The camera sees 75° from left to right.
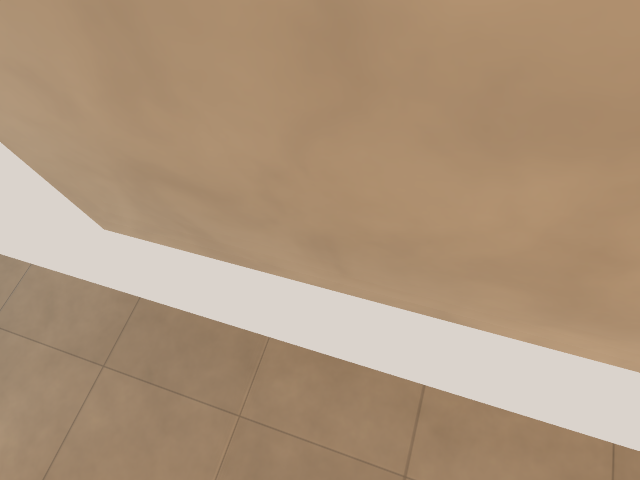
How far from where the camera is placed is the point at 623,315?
1108mm

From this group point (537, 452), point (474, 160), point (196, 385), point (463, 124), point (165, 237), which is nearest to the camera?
point (463, 124)

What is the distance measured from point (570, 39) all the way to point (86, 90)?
97.8cm

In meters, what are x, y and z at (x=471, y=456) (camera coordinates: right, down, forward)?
(0.493, 0.704, 1.366)

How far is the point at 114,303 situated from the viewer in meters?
1.78

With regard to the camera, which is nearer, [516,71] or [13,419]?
[516,71]

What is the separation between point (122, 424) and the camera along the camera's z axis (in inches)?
60.96

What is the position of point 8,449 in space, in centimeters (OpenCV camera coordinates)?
(-115.5, 77.7, 155.7)

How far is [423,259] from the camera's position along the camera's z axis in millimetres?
1192

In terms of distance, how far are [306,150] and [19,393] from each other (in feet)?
5.20

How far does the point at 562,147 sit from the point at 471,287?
64.4 centimetres

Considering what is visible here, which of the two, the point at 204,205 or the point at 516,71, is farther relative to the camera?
the point at 204,205

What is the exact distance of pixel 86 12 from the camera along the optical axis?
75.7 centimetres

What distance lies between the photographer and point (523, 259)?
3.352 ft

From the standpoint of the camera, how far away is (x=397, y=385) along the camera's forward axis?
1.49m

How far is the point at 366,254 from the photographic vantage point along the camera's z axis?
4.216 ft

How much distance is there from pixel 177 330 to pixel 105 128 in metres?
0.88

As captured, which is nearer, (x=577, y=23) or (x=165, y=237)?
(x=577, y=23)

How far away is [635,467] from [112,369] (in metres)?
1.84

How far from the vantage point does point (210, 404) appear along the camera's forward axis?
5.062 feet

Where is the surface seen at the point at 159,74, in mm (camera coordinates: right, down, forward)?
(-323, -333, 845)

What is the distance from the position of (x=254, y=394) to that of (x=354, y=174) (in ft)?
3.24

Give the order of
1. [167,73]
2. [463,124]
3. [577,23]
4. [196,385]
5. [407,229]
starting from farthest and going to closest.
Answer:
[196,385] > [407,229] > [167,73] > [463,124] > [577,23]
